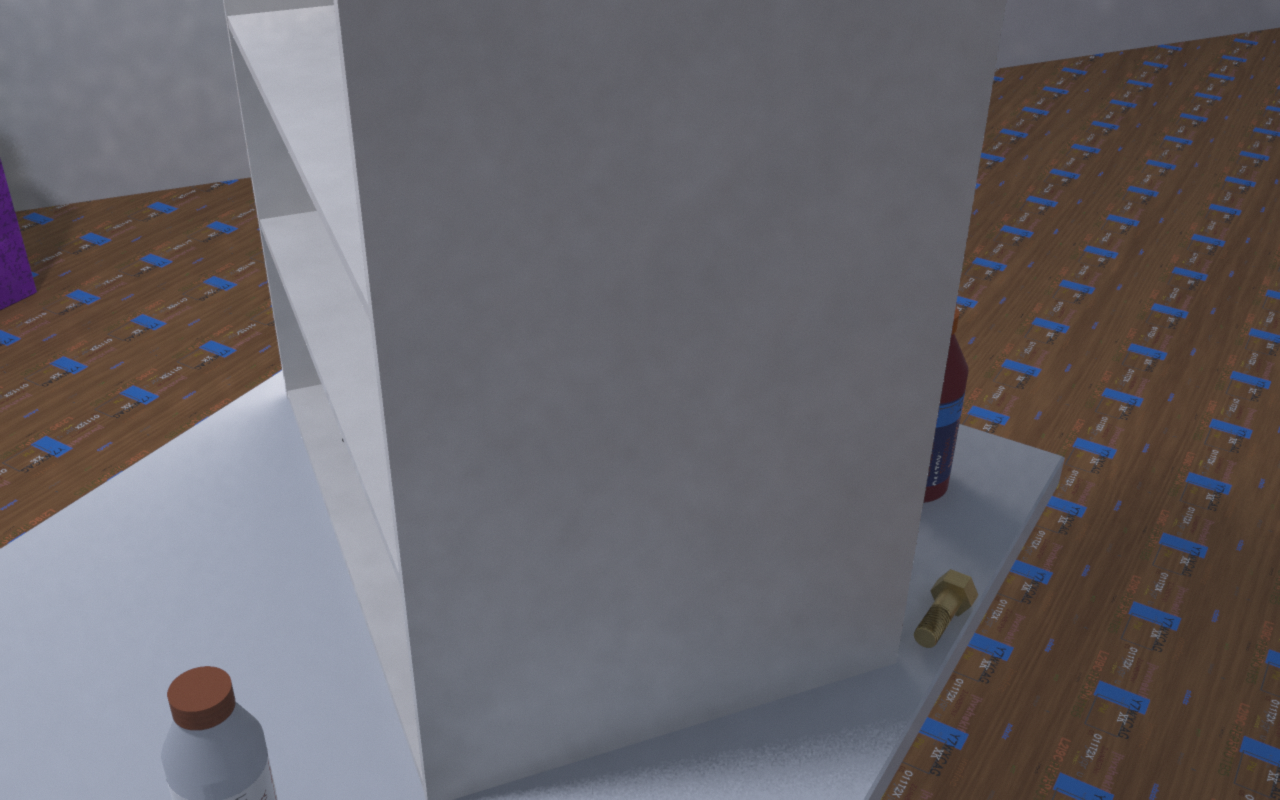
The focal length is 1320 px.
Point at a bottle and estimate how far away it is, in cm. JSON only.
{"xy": [214, 742], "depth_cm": 63.8}
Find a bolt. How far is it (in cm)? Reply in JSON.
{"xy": [945, 605], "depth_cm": 85.7}
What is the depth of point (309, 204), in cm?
100.3
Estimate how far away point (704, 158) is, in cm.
59.0
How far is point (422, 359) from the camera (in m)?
0.59
